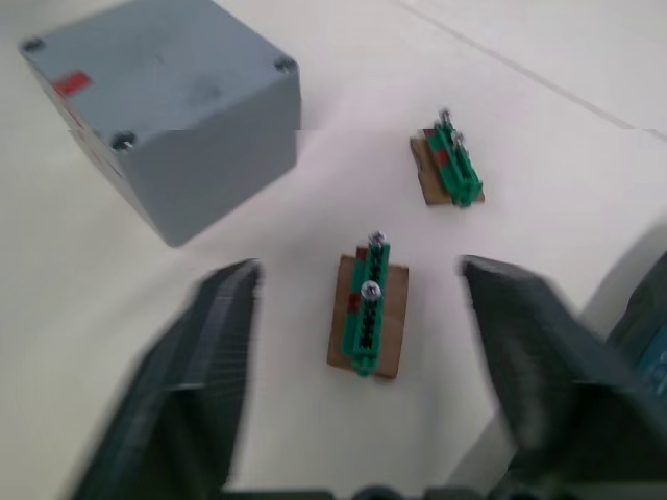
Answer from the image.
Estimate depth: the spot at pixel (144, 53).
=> 0.147 m
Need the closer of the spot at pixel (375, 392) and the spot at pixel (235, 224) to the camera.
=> the spot at pixel (375, 392)
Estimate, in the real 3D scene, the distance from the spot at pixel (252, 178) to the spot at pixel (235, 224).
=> 0.021 m
